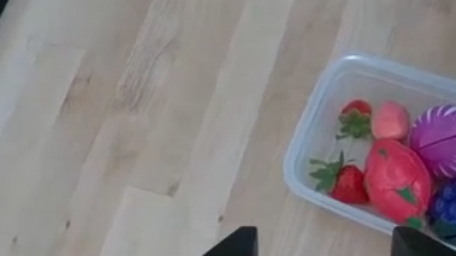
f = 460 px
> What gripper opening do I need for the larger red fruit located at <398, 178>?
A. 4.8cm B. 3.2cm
A
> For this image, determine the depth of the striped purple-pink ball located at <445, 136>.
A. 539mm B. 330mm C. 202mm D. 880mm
B
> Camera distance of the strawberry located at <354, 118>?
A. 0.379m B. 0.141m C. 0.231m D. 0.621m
A
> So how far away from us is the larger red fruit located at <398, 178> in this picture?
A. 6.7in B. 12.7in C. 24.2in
B
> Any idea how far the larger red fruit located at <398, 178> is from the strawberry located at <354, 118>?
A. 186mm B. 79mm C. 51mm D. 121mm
B
